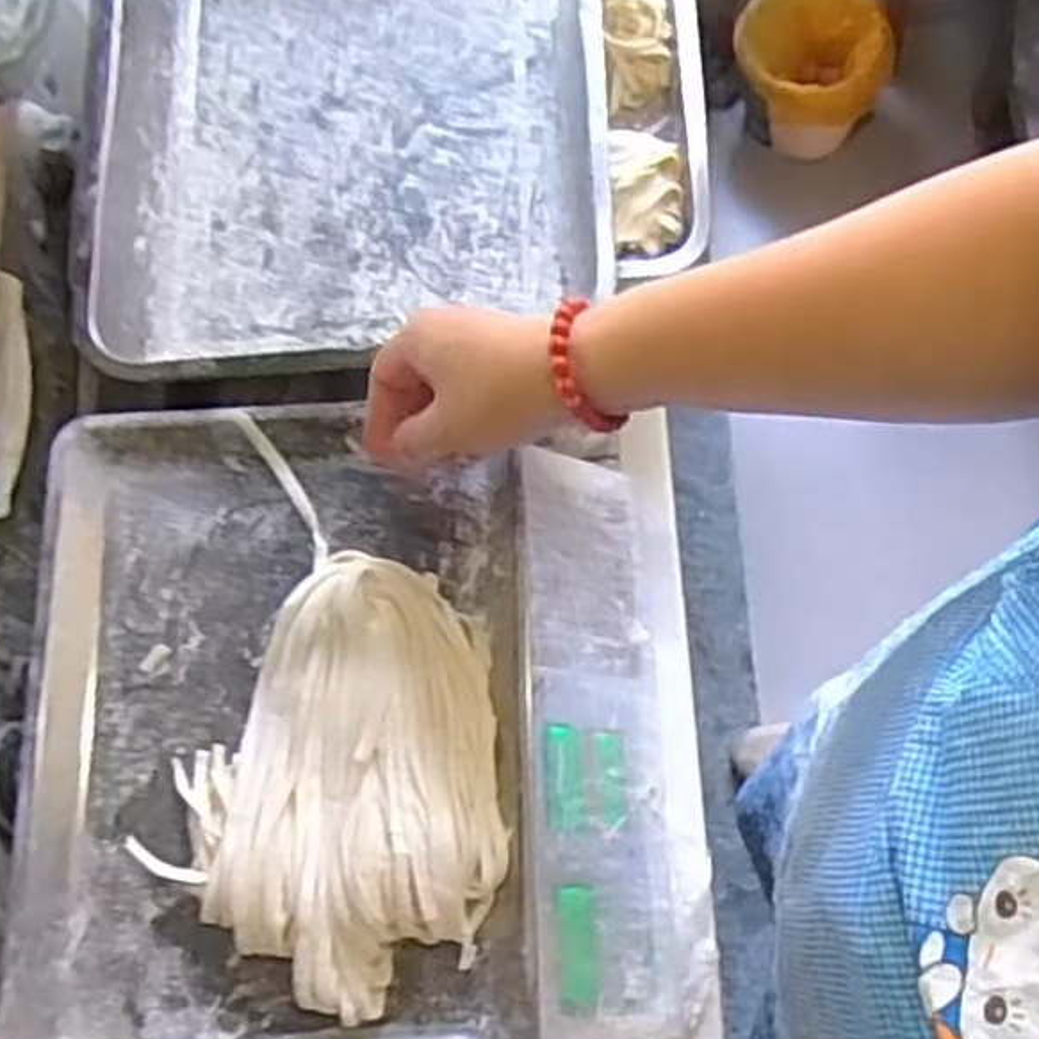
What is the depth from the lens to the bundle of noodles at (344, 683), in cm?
53.7
